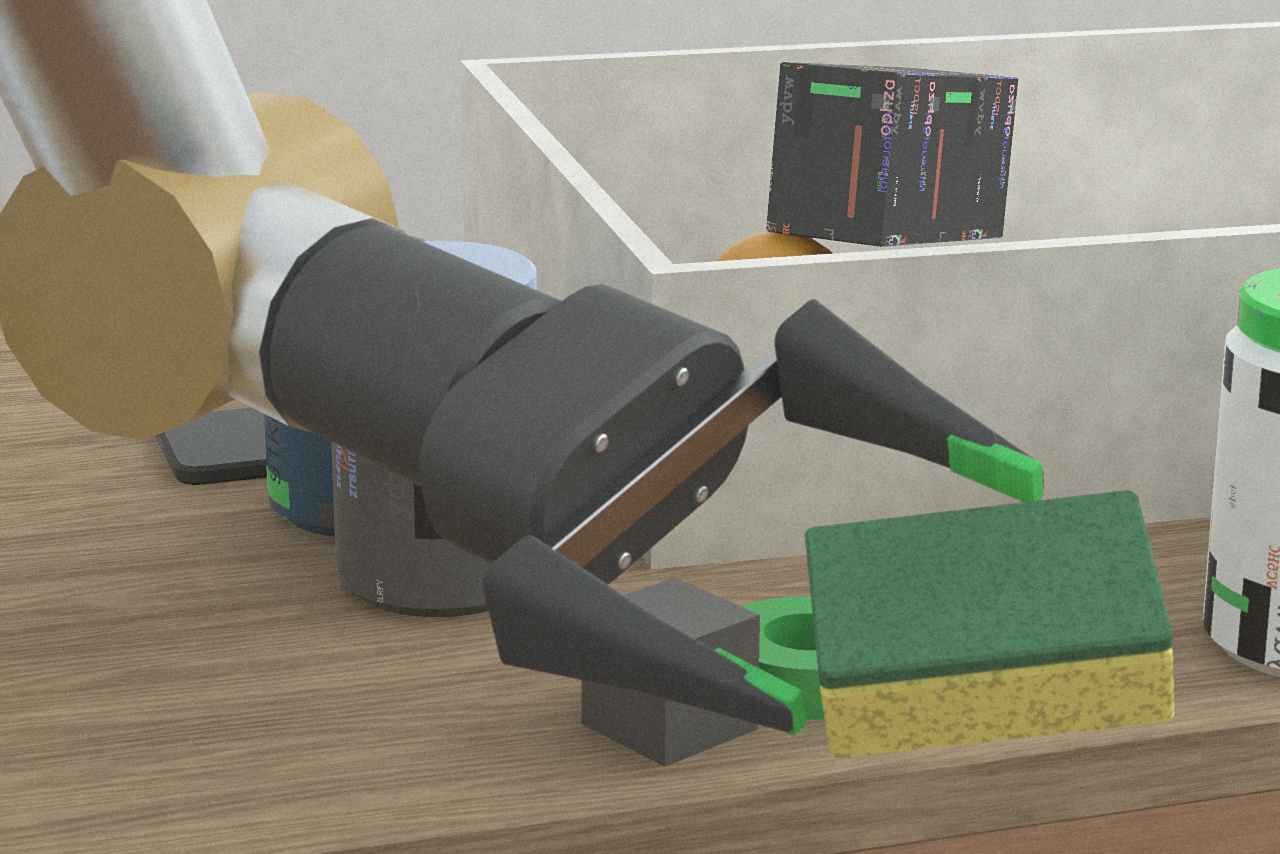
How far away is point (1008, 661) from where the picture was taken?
651 millimetres

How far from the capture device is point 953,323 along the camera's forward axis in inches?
40.67

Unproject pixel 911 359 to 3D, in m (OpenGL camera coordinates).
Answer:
(0.106, 0.026, -1.034)

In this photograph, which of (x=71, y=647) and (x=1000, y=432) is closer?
(x=71, y=647)

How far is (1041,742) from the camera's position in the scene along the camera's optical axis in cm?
89.5

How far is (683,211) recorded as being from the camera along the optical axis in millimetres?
1406

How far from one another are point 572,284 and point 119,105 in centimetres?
36.8

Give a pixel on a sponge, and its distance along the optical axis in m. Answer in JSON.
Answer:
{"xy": [989, 624], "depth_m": 0.658}

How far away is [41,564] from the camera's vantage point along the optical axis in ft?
3.41

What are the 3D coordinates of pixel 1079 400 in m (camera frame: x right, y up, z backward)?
(0.175, 0.011, -1.058)

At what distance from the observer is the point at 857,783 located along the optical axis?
2.866 ft

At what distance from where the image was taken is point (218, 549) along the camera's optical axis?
1.05 meters

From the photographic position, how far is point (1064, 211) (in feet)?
4.79

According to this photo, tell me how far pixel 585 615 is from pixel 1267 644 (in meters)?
0.34

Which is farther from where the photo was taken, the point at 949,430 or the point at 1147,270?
the point at 1147,270

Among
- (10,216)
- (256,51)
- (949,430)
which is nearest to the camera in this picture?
(949,430)

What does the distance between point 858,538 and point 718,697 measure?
57 mm

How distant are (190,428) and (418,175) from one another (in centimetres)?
287.5
